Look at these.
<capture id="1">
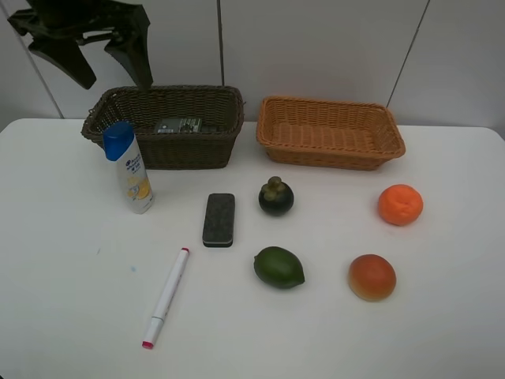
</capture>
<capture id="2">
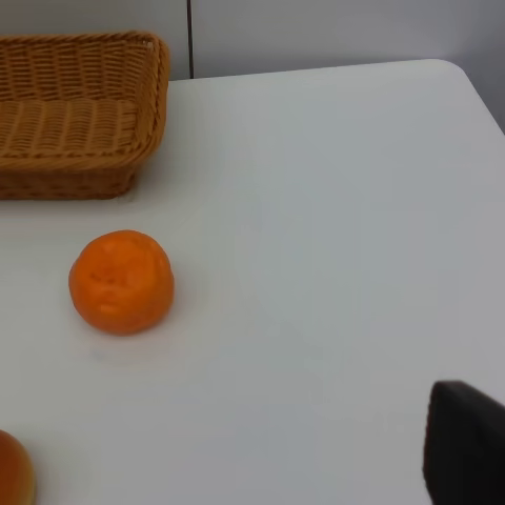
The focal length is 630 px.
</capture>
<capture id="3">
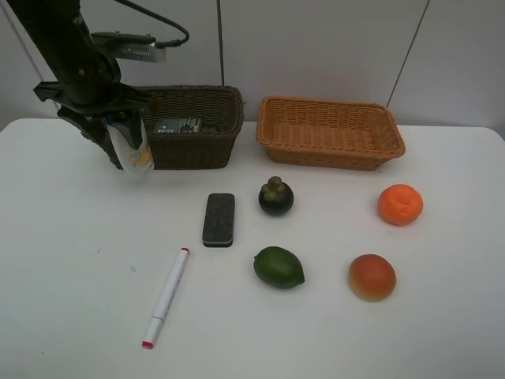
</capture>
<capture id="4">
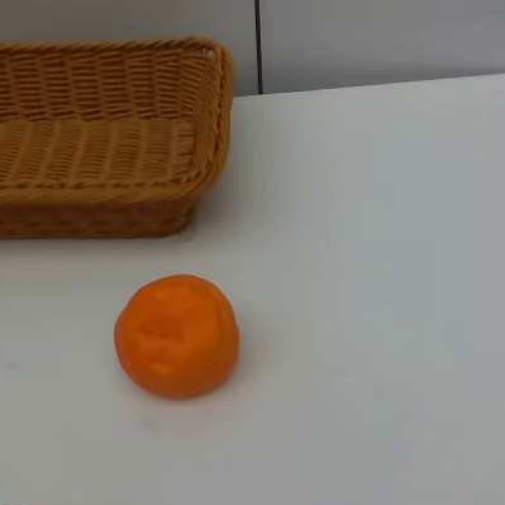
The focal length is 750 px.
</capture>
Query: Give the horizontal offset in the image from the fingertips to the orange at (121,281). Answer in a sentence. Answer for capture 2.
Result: The arm's lateral step to align the jaws with the orange at (121,281) is 33 mm left.
